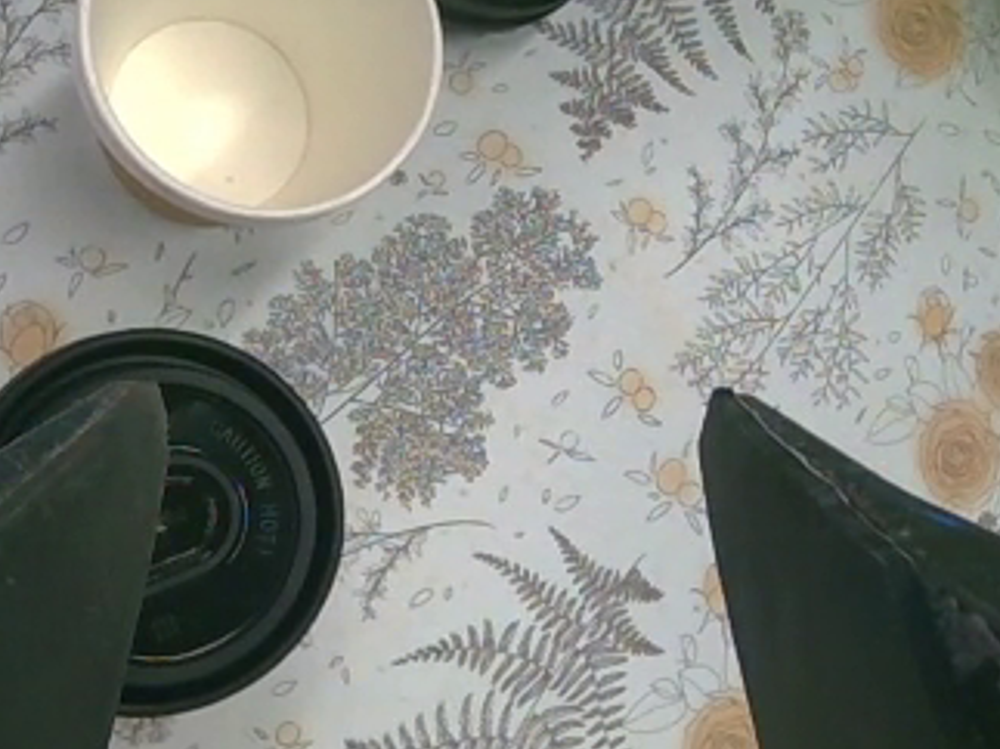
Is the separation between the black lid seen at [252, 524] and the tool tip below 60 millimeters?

no

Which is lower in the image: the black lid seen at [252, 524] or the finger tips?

the black lid seen at [252, 524]

